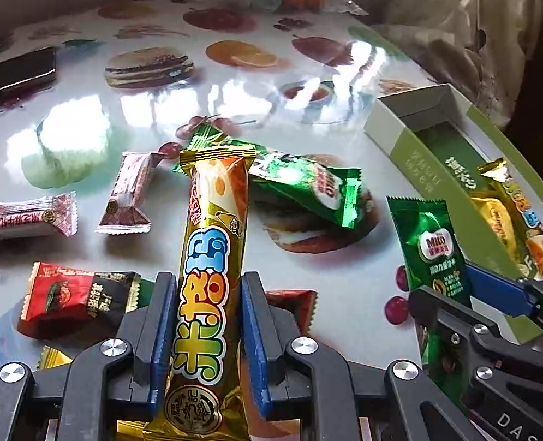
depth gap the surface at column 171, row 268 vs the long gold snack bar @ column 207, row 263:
7.6 cm.
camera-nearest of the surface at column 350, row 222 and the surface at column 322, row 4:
The surface at column 350, row 222.
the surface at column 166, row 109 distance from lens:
26.4 cm.
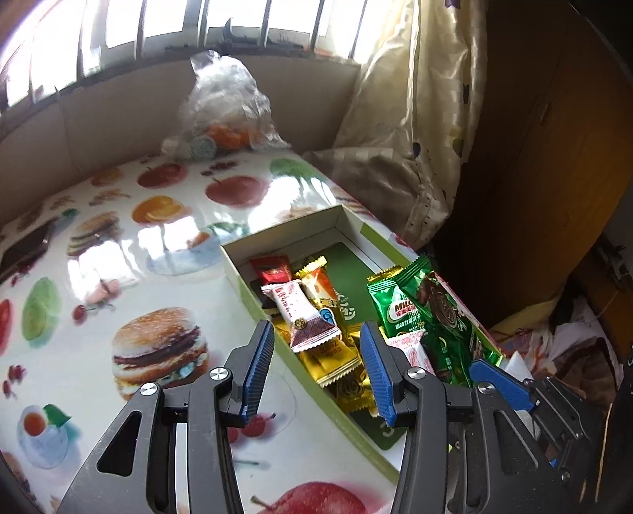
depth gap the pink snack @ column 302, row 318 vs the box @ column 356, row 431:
3.5 cm.
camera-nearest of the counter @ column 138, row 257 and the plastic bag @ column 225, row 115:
The counter.
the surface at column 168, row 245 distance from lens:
23.6 cm.
